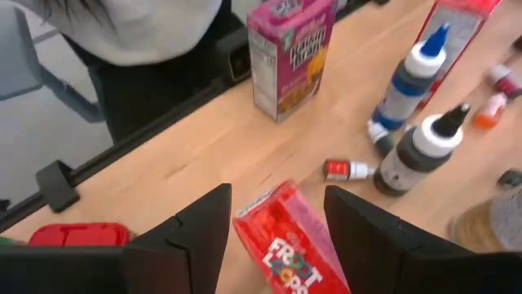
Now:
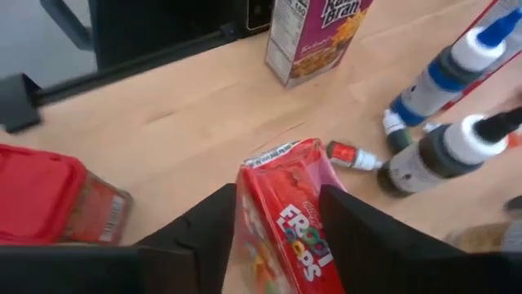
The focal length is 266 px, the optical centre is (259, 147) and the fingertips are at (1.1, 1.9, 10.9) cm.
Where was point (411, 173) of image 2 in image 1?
[398, 174]
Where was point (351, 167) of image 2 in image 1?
[348, 179]
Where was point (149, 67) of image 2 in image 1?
[158, 131]
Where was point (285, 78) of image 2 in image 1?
[275, 115]
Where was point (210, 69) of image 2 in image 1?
[210, 120]
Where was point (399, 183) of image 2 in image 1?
[392, 184]
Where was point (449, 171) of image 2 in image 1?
[426, 166]
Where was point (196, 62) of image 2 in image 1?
[197, 117]
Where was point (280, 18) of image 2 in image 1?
[257, 69]
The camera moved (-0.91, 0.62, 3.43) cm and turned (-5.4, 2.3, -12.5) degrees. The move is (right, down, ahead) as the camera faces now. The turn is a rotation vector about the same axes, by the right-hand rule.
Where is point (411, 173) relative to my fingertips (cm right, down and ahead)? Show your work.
In image 1: (398, 174)
Lens distortion: small
With the camera's turn undone = (398, 174) rotated by (5.4, -2.3, 12.5) degrees = (377, 176)
Parallax in x = 377 - 411 = -34 px
Pixels from centre = 377 - 259 = 118 px
Depth = (focal length * move right - pixels from centre * move ahead) / parallax = (266 * (-0.91) - 118 * 3.43) / (-34) = (-242.06 - 404.74) / (-34) = -646.8 / (-34) = 19.0 cm
Right of the camera ≈ 11.0 cm
Down from the camera ≈ 1.8 cm
Offset = (right, down, depth) - fingertips = (11.0, 1.8, 19.0) - (1.1, 1.9, 10.9) = (9.9, -0.1, 8.1) cm
Between the fingers? no
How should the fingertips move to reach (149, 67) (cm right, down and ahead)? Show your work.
In image 1: (158, 131)
Lens distortion: small
With the camera's turn undone = (158, 131) rotated by (5.4, -2.3, 12.5) degrees = (153, 82)
Parallax in y = 82 - 67 = 15 px
Pixels from centre = 82 - 147 = -65 px
Depth = (focal length * move down - pixels from centre * move ahead) / parallax = (266 * 0.62 - (-65) * 3.43) / 15 = (164.92 - (-222.95)) / 15 = 387.87 / 15 = 25.9 cm
Right of the camera = (x - centre x) * depth / focal length = (149 - 259) * 25.9 / 266 = -10.7 cm
Down from the camera = (y - centre y) * depth / focal length = (67 - 147) * 25.9 / 266 = -7.8 cm
Offset = (right, down, depth) - fingertips = (-10.7, -7.8, 25.9) - (1.1, 1.9, 10.9) = (-11.8, -9.7, 15.0) cm
Between the fingers? no
